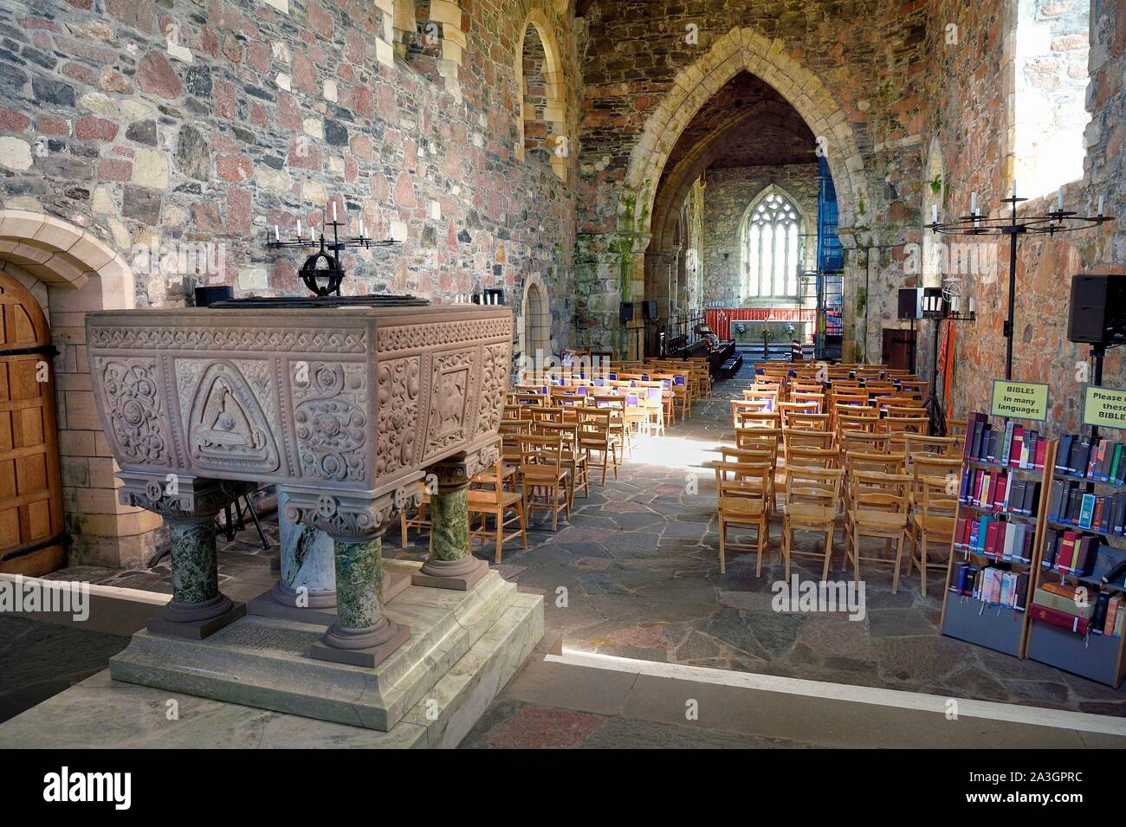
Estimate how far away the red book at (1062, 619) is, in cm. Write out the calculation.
Edge pixels: (1029, 611), (1089, 628)
Actual size ~ 32.8 cm
Size in pixels = sqrt((1089 - 1029)**2 + (628 - 611)**2) = 62 px
Focal length ~ 780 px
Distance from the camera = focal length * actual size / size in pixels = 780 * 32.8 / 62 = 412.6 cm
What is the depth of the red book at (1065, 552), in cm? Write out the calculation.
Edge pixels: (1072, 531), (1063, 568)
Actual size ~ 19.8 cm
Size in pixels = sqrt((1072 - 1063)**2 + (568 - 531)**2) = 38 px
Distance from the camera = focal length * actual size / size in pixels = 780 * 19.8 / 38 = 406.4 cm
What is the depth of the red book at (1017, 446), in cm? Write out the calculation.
Edge pixels: (1019, 425), (1013, 467)
Actual size ~ 23.3 cm
Size in pixels = sqrt((1019 - 1013)**2 + (467 - 425)**2) = 42 px
Distance from the camera = focal length * actual size / size in pixels = 780 * 23.3 / 42 = 432.7 cm
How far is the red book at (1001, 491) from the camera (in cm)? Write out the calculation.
Edge pixels: (1003, 474), (999, 509)
Actual size ~ 20.0 cm
Size in pixels = sqrt((1003 - 999)**2 + (509 - 474)**2) = 35 px
Distance from the camera = focal length * actual size / size in pixels = 780 * 20.0 / 35 = 445.7 cm
